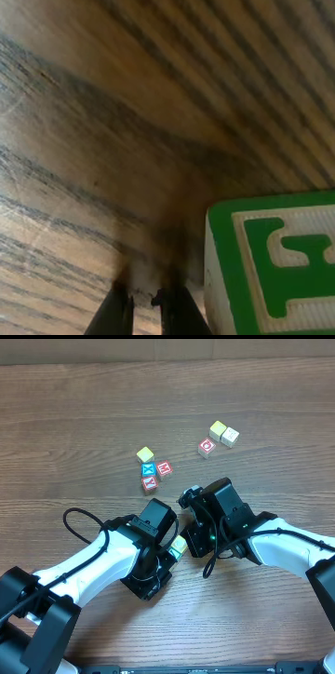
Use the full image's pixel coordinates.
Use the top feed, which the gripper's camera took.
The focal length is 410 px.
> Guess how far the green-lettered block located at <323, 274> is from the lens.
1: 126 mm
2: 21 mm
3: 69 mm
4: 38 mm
3
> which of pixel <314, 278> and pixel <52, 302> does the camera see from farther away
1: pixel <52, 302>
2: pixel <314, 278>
1
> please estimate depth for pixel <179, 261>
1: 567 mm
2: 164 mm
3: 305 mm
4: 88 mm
4
